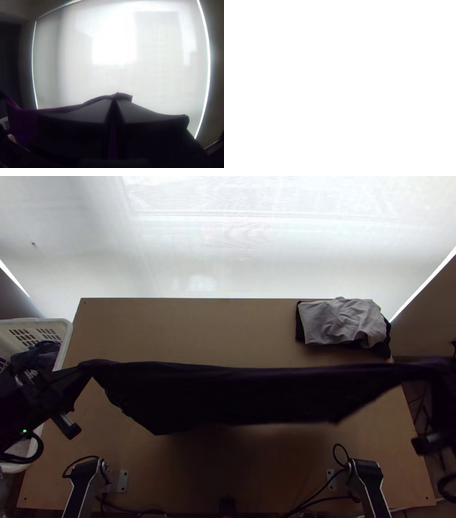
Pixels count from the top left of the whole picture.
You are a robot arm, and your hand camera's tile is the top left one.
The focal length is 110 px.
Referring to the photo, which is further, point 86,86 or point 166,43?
point 86,86

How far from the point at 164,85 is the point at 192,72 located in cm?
25.8

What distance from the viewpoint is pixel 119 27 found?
2.403 ft

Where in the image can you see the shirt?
(21,121)

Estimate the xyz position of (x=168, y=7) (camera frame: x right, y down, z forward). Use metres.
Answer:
(0.448, -0.584, 0.592)

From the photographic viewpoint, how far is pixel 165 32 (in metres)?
0.645

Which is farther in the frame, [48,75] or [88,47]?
[48,75]

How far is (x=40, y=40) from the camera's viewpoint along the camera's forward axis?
3.266 ft

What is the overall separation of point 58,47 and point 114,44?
23.15 inches

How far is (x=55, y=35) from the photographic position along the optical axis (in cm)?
91.7

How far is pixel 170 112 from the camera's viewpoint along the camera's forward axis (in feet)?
2.424

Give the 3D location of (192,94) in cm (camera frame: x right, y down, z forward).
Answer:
(62.6, 10.0, 66.3)

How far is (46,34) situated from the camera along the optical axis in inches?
37.62

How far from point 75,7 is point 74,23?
7.34 inches

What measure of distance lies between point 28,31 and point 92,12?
1.102m

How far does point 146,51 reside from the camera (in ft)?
2.346

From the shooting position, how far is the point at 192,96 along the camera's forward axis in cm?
66.5
